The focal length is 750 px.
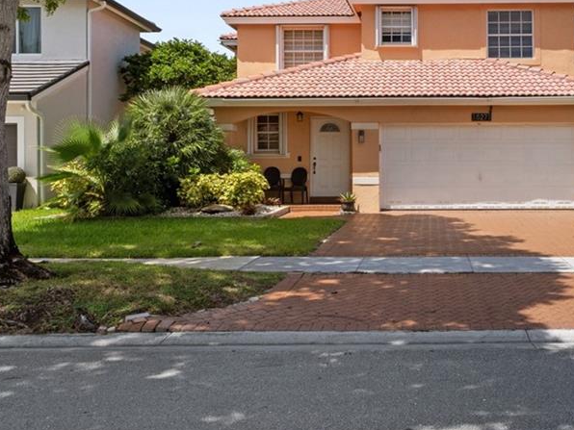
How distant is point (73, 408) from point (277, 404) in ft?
4.46

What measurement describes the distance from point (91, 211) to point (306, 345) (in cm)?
1056

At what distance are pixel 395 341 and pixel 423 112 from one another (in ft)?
39.8

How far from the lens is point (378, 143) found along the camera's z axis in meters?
18.5

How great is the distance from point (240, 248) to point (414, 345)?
610 centimetres

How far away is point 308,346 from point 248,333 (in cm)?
71

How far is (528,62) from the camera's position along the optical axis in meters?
20.1

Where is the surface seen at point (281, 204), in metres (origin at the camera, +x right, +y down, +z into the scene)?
(-0.04, -0.30, 20.02)

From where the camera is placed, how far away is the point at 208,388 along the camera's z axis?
19.3 feet

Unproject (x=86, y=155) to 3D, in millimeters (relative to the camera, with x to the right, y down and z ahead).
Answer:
(-4087, -1307, 16897)

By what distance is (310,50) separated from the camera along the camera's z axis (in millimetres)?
22837

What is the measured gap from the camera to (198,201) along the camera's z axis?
57.8 ft

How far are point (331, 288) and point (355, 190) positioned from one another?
928 cm

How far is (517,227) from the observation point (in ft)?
49.2

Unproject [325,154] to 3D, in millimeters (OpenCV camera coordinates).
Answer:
(1112, -1673, 20659)

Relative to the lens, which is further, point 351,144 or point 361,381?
point 351,144

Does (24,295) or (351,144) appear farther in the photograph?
(351,144)

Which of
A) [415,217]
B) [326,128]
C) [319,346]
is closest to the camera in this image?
[319,346]

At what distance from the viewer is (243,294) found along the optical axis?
9.09 m

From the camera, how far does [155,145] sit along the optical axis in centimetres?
1773

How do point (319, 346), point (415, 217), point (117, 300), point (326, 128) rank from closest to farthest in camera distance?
point (319, 346) < point (117, 300) < point (415, 217) < point (326, 128)

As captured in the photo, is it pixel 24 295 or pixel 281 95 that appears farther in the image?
pixel 281 95

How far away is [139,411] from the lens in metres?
5.44
